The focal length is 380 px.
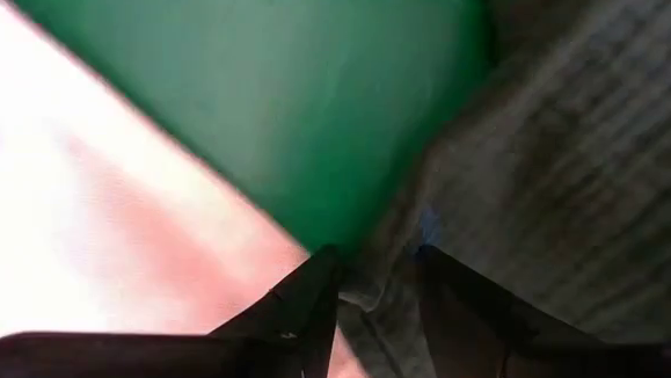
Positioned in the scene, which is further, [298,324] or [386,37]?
[386,37]

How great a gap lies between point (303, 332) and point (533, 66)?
0.096 metres

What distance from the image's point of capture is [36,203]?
11.0 cm

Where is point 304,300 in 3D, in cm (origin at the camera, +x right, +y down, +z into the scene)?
(-0.6, 2.1, 7.1)

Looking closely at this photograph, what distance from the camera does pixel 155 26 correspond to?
0.109 metres

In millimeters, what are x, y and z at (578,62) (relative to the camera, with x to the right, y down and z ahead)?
(70, -36, 108)

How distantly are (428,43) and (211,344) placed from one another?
4.21 inches

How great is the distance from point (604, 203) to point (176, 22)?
139mm

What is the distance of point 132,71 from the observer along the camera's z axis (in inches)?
4.34

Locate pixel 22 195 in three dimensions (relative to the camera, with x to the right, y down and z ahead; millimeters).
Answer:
(-93, 2, 109)

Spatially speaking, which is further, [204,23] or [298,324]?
[204,23]

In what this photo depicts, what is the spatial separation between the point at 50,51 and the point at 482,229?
13.5 cm

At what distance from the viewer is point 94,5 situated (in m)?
0.107

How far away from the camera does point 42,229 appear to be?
4.37 inches

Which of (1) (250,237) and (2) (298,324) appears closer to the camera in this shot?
(2) (298,324)

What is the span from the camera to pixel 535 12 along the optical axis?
0.110 metres

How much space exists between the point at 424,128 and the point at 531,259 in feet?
0.176

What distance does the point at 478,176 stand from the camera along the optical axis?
0.375ft

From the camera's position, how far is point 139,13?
0.354 feet

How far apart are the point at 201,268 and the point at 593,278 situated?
12.4cm

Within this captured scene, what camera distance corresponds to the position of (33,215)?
11.0cm
